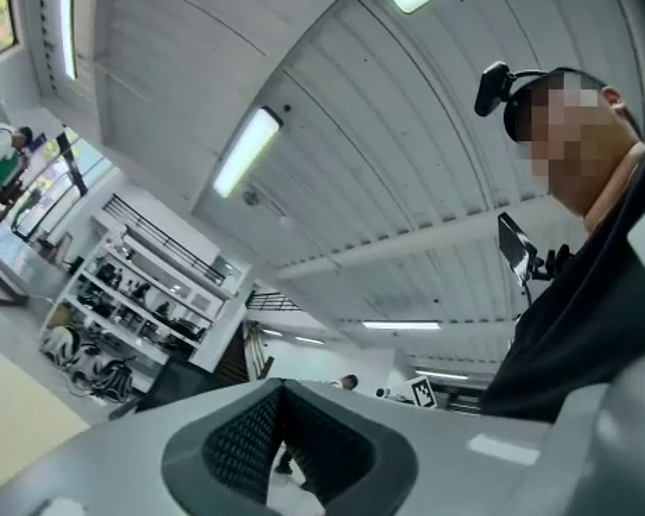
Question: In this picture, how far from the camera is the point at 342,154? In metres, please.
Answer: Estimated at 1.762m.

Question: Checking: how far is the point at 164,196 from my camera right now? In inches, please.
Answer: It's 106.9in away.

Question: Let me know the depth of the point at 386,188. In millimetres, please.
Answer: It's about 1890mm away.

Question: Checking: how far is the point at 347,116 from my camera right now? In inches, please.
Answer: Depth: 58.4in.

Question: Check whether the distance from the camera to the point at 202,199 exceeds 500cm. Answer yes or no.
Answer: no

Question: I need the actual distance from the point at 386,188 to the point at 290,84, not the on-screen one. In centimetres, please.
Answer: Straight line: 116.8cm.

